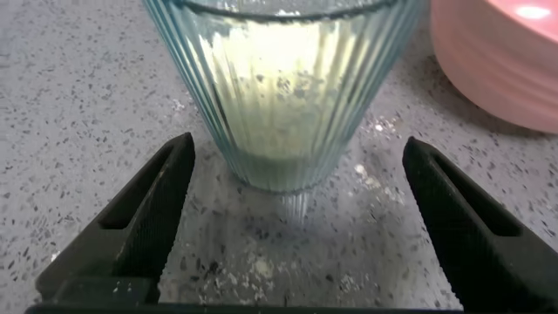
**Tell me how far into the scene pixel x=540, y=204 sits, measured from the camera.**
The camera is separated from pixel x=540, y=204 by 14.4 centimetres.

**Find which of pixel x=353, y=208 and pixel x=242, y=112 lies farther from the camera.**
From the camera's viewpoint, the farther of pixel x=353, y=208 and pixel x=242, y=112 is pixel x=353, y=208.

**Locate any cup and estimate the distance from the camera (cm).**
x=288, y=96, 7.9 centimetres

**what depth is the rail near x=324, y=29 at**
There isn't a rail in this view.

